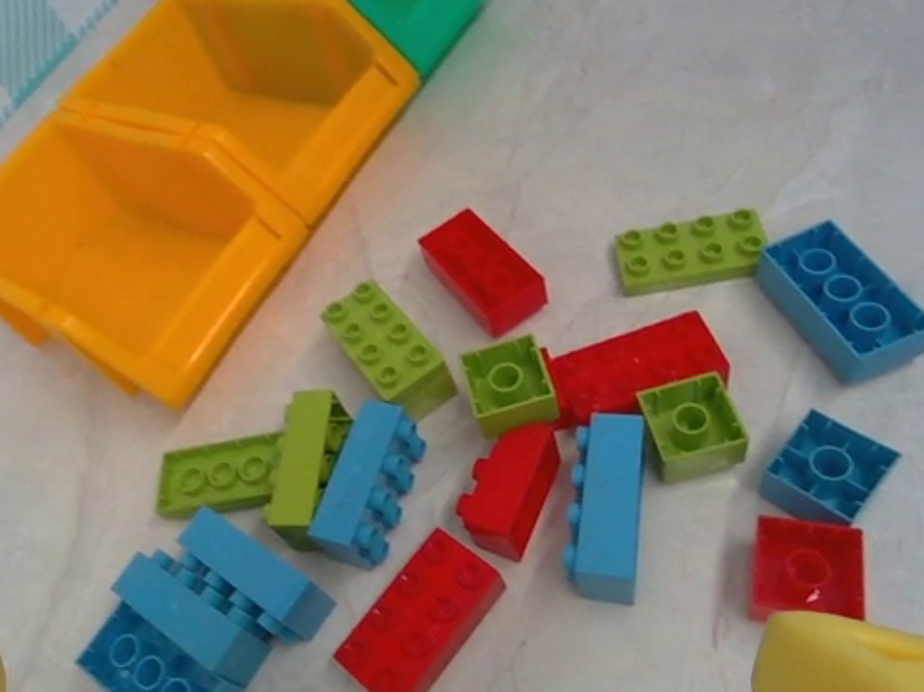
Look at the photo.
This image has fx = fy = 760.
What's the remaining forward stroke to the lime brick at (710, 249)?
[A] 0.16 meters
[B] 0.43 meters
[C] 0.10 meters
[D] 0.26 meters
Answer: D
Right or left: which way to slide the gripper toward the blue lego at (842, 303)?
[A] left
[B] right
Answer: B
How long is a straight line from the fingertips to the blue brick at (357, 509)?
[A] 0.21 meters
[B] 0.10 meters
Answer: A
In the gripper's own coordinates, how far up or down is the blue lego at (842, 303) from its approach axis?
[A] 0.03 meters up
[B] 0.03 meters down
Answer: B
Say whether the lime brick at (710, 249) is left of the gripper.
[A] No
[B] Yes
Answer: A
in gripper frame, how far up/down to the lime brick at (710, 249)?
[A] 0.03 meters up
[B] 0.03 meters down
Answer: B
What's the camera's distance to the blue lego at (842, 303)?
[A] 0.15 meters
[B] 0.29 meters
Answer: B
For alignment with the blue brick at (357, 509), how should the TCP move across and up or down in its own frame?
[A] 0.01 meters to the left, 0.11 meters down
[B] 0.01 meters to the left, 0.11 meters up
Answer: A
